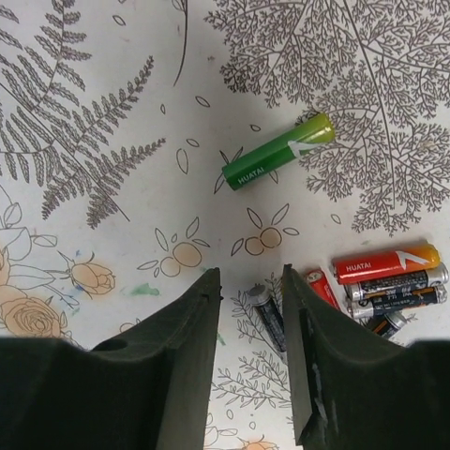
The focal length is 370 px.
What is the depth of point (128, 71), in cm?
12.8
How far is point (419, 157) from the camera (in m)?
0.144
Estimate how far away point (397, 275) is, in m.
0.159
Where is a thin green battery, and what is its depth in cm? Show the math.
Location: (288, 147)
Edge pixels: (227, 180), (331, 124)
Span in pixels = √((331 - 227)² + (180 - 124)²) = 118 px
Physical span ≈ 4.2 cm
Distance from the camera = focal length × physical span / span in pixels = 370 × 4.2 / 118 = 13.2 cm
